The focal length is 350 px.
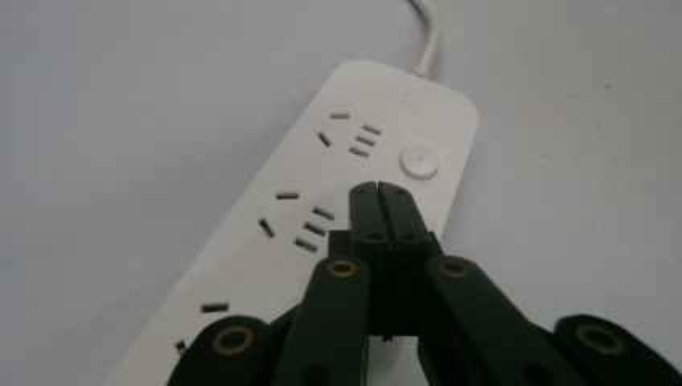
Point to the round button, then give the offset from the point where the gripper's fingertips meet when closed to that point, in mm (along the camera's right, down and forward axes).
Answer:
[419,163], offset (19, -19, 16)

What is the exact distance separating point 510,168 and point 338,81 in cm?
9.4

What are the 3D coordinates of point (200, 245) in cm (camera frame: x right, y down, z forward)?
(-5.7, 2.1, 14.2)

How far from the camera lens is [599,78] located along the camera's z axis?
0.211 meters

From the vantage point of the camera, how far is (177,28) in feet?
0.698

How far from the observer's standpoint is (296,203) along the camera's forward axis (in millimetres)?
119

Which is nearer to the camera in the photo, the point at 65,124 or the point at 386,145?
the point at 386,145

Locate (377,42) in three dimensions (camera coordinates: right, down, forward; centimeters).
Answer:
(2.2, -9.3, 21.5)

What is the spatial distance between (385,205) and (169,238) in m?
0.097

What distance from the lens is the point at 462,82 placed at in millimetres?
201

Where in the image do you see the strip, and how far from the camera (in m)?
(340,180), 0.125 m

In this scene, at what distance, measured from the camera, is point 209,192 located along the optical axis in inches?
6.09

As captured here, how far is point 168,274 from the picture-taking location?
0.135m

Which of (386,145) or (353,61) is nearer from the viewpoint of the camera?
(386,145)

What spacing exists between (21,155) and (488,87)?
0.784 feet

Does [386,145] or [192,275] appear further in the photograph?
[386,145]

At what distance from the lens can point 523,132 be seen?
0.603ft

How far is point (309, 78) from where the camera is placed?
7.71 inches

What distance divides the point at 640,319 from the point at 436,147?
10.5cm
